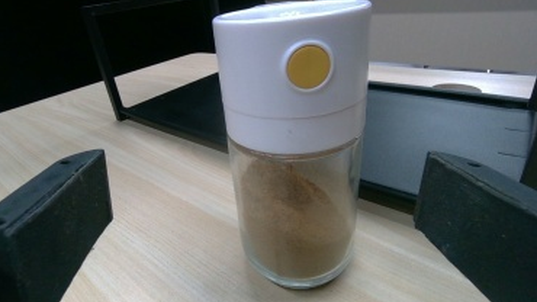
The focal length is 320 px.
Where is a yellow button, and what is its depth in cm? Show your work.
Pixel: (308, 68)
Opposite edges: (293, 82), (324, 50)
Size in pixels = √((324 - 293)² + (82 - 50)²) = 45 px
Real size ≈ 1.5 cm
Depth = focal length · real size / size in pixels = 320 · 1.5 / 45 = 10.7 cm
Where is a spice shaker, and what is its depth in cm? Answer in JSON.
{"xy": [292, 45], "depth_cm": 10.9}
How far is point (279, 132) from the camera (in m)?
0.124
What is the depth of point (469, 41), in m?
1.362
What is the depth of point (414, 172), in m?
0.241
